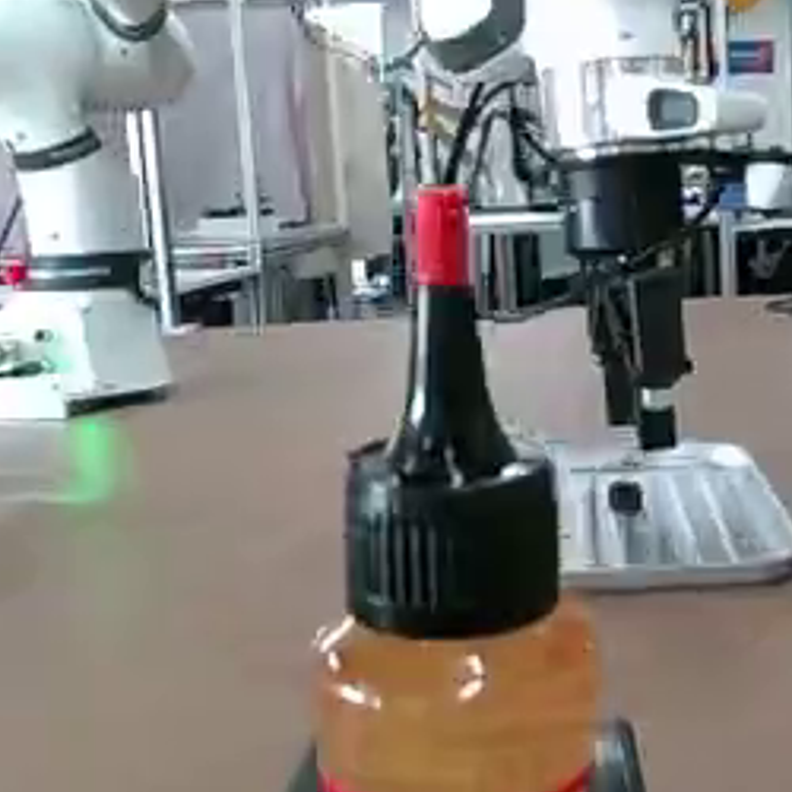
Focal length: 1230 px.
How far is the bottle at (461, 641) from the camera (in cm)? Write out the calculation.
True size ≈ 2.7 cm
Edge pixels: (318, 641), (590, 641)
Size in pixels = 590 − 318 = 272 px
Distance = focal length × true size ÷ size in pixels = 1230 × 2.7 ÷ 272 = 12.2 cm
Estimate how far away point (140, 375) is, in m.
1.22
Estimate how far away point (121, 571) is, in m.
0.67
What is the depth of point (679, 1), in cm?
74.3
